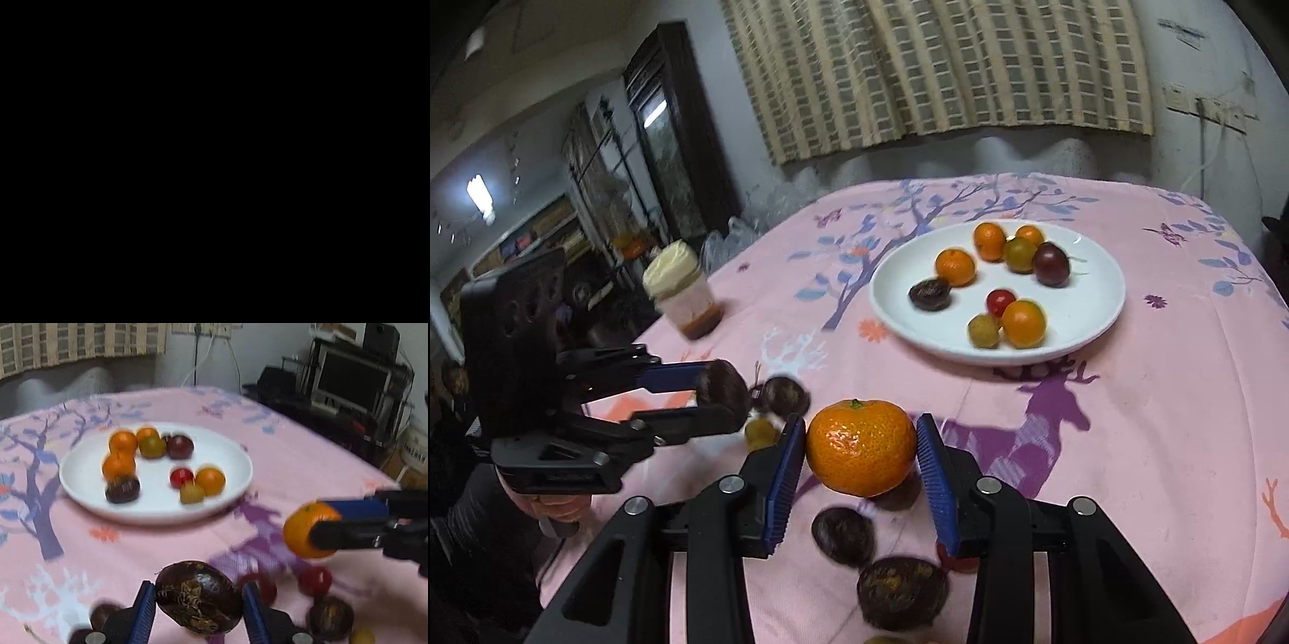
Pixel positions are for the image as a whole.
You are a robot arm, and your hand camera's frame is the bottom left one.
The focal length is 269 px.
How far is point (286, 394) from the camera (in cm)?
118.3
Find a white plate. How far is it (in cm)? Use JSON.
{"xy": [232, 453], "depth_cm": 39.3}
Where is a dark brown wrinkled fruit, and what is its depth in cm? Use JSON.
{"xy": [198, 596], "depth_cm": 10.5}
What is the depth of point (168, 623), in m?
0.203
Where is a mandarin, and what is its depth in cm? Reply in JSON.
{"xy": [302, 536], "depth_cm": 15.5}
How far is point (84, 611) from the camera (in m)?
0.200
